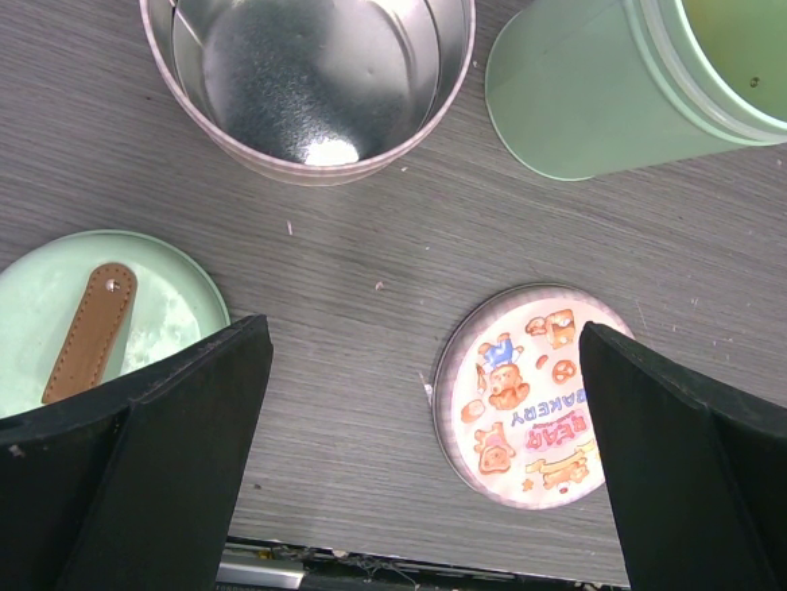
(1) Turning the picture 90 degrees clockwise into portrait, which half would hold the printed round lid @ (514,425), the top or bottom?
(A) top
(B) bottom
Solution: B
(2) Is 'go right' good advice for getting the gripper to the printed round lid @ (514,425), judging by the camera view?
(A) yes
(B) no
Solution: A
